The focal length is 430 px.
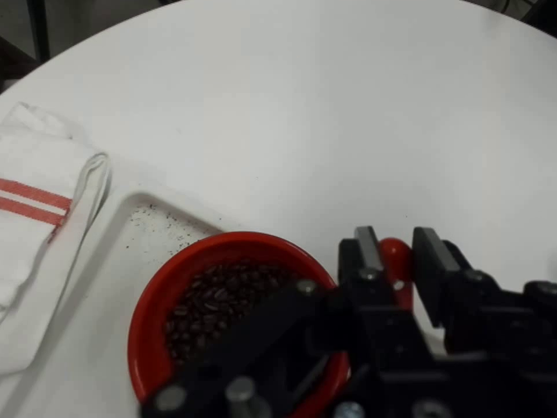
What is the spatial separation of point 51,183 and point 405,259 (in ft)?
0.989

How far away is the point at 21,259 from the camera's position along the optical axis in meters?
0.333

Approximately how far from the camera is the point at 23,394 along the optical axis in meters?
0.362

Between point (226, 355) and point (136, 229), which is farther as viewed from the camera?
point (136, 229)

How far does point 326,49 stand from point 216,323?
28.1cm

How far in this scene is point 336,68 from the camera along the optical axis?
419mm

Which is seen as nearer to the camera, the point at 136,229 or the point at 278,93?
the point at 136,229

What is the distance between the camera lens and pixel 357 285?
0.123 m

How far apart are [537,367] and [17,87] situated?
0.485 metres

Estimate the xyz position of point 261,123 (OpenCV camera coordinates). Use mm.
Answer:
(-15, -82, 412)

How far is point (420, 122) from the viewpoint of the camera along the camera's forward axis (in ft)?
1.325

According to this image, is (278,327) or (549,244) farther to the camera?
(549,244)

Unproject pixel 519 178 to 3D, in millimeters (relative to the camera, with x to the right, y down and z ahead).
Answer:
(230, -29, 388)

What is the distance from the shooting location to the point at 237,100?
16.48 inches

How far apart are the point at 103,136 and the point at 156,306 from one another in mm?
177

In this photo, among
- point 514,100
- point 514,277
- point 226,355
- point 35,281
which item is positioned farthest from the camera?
point 514,100

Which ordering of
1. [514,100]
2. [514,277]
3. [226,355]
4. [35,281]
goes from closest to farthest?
[226,355]
[35,281]
[514,277]
[514,100]

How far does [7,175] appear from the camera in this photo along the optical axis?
1.195ft

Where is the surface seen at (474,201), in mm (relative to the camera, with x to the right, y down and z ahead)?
(185, -7, 387)

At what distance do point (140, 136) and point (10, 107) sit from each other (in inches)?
4.98

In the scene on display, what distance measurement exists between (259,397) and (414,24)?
0.430 m

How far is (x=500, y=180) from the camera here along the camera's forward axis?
0.389 m

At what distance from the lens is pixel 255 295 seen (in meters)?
0.360
